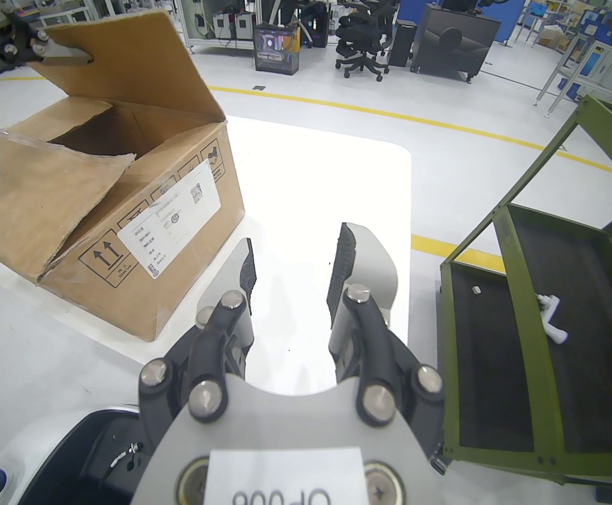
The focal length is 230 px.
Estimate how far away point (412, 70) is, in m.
2.823
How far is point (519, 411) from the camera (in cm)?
60.7
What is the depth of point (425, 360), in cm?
82.2
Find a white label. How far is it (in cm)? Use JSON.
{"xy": [171, 225], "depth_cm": 24.4}
